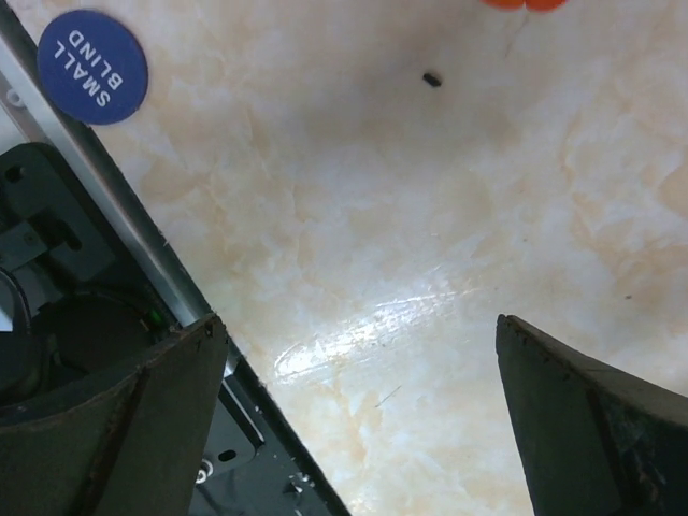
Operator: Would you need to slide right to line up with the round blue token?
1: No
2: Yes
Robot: 1
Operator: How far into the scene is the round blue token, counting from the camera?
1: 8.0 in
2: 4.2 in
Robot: 1
